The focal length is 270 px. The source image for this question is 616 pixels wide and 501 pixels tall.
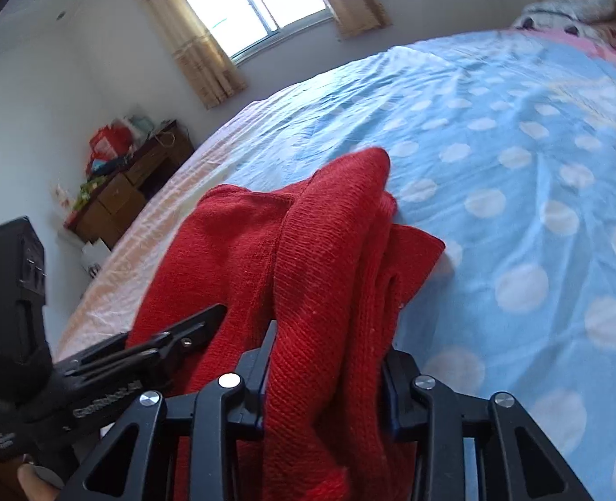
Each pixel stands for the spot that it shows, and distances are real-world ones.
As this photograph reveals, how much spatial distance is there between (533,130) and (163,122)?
103.19 inches

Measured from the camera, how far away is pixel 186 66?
1.635m

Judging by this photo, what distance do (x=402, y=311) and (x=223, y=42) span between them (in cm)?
235.0

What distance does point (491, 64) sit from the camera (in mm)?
340

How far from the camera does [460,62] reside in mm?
408

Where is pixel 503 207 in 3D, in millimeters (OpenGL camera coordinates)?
(127, 29, -145)

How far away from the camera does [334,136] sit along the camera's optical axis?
347mm

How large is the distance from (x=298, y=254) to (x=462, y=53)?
0.729 metres

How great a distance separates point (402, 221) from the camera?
18.4cm

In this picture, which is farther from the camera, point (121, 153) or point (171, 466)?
point (121, 153)

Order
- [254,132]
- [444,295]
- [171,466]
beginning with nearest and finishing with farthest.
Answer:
1. [171,466]
2. [444,295]
3. [254,132]

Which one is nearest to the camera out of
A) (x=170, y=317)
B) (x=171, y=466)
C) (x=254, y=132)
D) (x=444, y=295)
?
(x=171, y=466)

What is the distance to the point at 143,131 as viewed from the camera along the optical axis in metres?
1.997

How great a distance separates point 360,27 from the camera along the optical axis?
1.339 m

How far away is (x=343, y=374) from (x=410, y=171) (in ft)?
0.630

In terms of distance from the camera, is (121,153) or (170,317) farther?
(121,153)

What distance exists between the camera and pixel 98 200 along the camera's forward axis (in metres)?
1.317

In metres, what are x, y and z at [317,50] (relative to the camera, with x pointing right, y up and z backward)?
(0.043, 1.447, -1.599)

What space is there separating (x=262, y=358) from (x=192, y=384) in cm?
7.3

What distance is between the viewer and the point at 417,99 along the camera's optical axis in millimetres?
329

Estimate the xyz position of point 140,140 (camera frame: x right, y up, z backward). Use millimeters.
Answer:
(-1397, 910, -1836)

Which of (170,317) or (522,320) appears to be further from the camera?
(170,317)

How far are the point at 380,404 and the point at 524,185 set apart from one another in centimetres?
17.4
